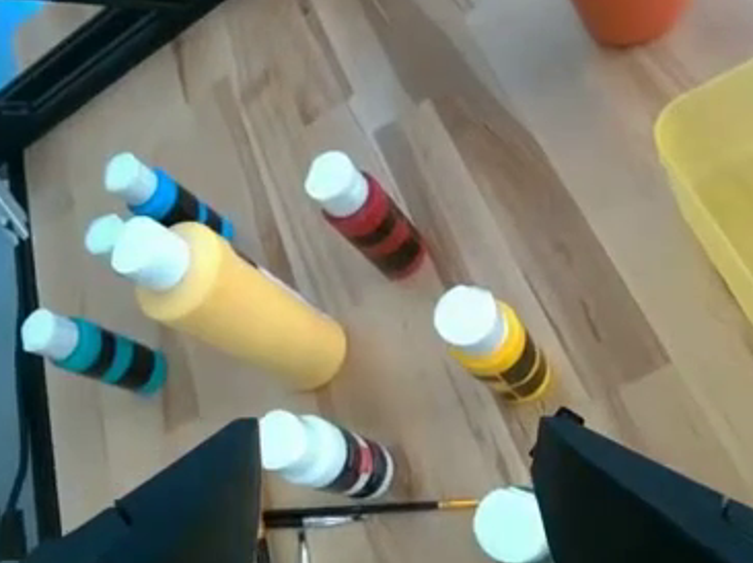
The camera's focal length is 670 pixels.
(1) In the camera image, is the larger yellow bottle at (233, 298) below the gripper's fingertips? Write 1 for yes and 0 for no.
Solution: 0.
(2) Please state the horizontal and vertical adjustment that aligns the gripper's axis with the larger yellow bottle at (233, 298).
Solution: 0.063 m to the left, 0.041 m down.
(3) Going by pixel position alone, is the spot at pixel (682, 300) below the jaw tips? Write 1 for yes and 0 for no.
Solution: 0.
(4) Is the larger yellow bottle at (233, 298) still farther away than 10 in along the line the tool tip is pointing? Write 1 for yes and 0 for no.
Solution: 0
